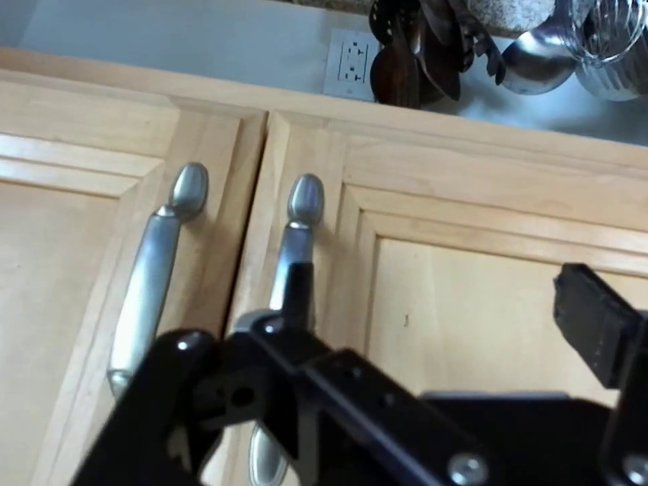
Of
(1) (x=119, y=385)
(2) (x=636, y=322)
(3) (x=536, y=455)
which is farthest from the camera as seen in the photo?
(1) (x=119, y=385)

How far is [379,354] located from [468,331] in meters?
0.042

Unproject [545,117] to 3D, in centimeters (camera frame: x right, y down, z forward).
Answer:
(28.2, -16.1, 61.9)

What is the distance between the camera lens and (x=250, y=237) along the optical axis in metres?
0.218

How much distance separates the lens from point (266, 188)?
0.739 ft

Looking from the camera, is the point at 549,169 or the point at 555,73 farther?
the point at 555,73

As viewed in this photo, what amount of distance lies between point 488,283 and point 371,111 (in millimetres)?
108

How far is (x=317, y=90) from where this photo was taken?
64.9cm

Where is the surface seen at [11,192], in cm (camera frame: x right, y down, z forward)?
(-13.8, -2.2, 22.6)

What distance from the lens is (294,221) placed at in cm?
19.7

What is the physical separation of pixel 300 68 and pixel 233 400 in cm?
60.7

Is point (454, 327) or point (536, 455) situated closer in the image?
point (536, 455)

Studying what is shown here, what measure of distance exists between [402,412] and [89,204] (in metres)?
0.192

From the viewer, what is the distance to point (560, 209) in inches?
9.00

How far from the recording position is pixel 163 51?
0.661 metres

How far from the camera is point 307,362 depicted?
0.098m

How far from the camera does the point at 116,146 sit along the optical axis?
228mm

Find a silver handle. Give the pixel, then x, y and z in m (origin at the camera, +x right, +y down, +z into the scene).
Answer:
[294, 245], at (-0.011, 0.001, 0.191)
